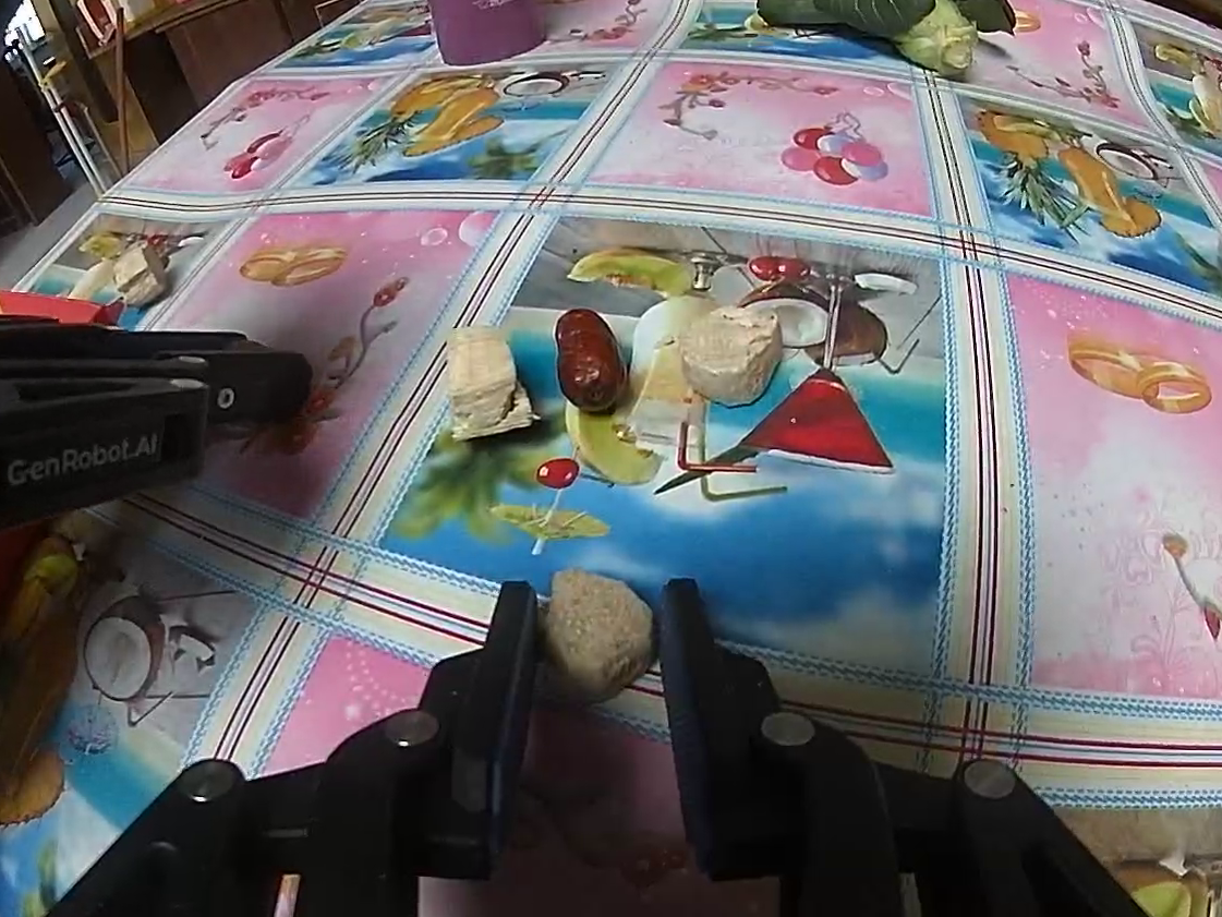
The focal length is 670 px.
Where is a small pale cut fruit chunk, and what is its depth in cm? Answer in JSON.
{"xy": [597, 629], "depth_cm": 11.4}
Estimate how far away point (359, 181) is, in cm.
26.2
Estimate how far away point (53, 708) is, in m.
0.13
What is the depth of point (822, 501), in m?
0.14
